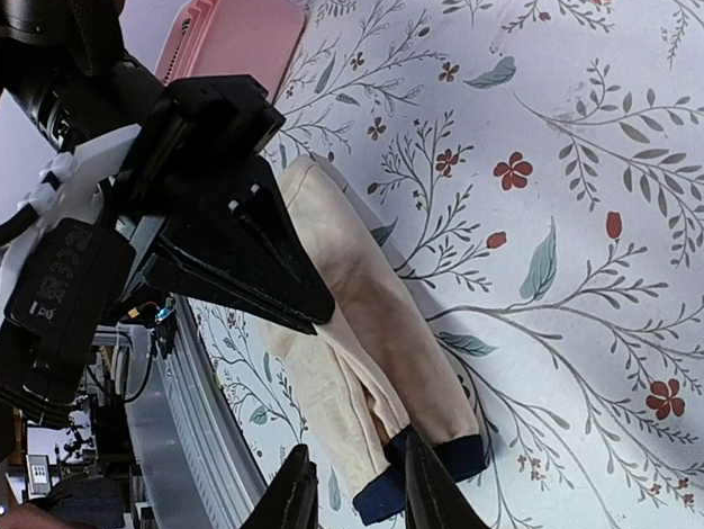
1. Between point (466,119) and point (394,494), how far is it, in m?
0.165 m
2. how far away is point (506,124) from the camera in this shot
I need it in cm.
14.8 cm
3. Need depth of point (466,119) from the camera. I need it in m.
0.165 m
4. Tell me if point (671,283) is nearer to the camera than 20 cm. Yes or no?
Yes
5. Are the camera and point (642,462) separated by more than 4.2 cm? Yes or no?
Yes
